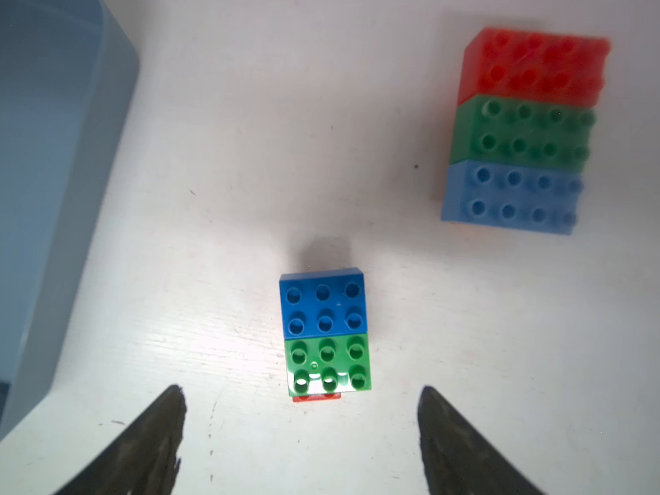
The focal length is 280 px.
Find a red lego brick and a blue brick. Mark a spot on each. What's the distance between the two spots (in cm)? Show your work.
Red lego brick: at (544, 67), depth ≈ 14.7 cm
Blue brick: at (323, 299), depth ≈ 15.6 cm
Difference across the image ≈ 16.1 cm
Depth difference = 15.6 - 14.7 = 0.9 cm
Total distance = sqrt(difference across the image^2 + depth difference^2) = sqrt(16.1^2 + 0.9^2) = 16.1 cm
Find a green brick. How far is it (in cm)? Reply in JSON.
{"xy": [505, 131], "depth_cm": 15.0}
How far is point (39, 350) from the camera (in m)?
0.176
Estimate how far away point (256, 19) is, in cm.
18.0
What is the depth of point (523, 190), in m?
0.151
